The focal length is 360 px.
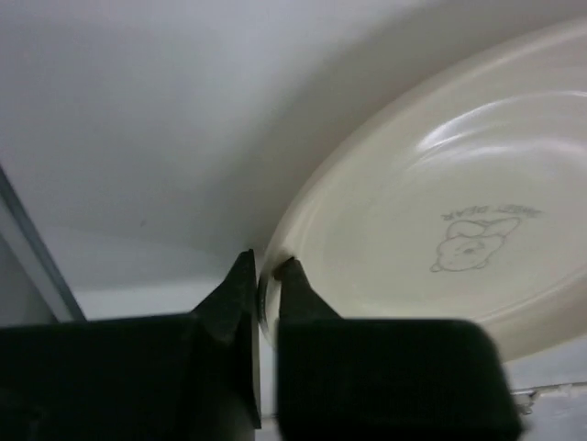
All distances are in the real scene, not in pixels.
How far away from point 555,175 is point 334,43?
98 mm

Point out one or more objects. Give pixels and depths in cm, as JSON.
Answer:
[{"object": "round cream-white plate", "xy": [431, 230], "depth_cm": 14.3}]

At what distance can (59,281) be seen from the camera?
0.147 m

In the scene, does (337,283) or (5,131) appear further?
(337,283)

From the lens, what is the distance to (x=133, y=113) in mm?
99

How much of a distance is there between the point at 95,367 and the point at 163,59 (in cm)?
8.1

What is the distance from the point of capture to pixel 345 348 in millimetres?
33

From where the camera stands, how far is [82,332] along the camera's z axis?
0.034 m

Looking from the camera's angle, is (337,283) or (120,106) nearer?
(120,106)

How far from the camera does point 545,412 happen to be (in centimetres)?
37.2

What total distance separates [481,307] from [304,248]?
112mm

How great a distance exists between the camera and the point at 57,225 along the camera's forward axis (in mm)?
125

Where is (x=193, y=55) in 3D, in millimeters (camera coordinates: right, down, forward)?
(-26, -42, 91)

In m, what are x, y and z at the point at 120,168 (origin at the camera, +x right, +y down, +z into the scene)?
(-0.055, -0.016, 0.111)

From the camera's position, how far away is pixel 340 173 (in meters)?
0.118

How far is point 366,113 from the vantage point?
10.7 cm

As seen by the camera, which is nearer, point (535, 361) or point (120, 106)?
point (120, 106)

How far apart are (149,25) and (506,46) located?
0.093 m
